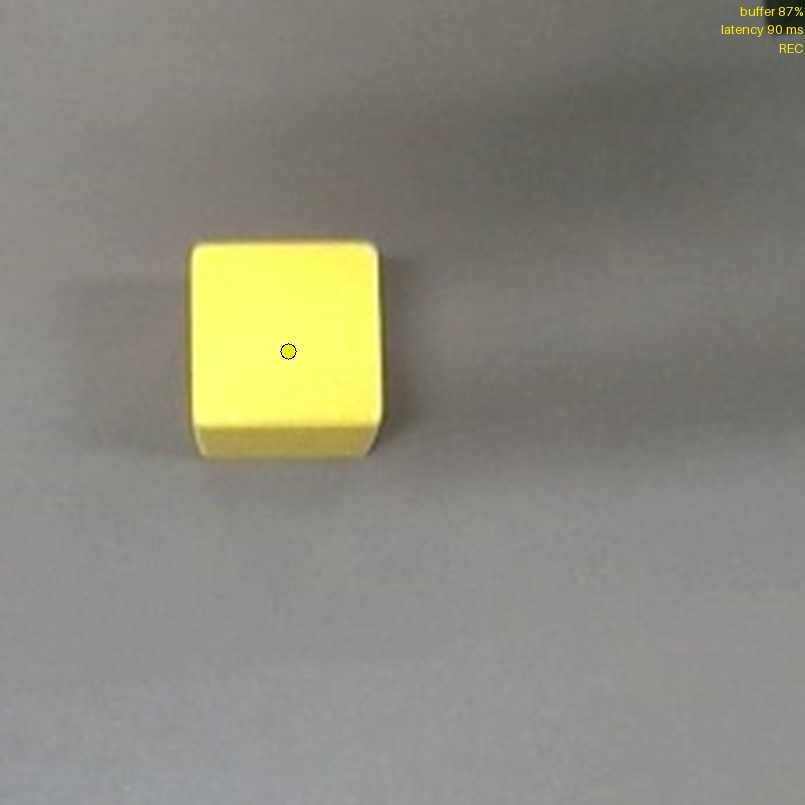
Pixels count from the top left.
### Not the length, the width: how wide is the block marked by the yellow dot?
~0.050m.

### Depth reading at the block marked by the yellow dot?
~0.352m.

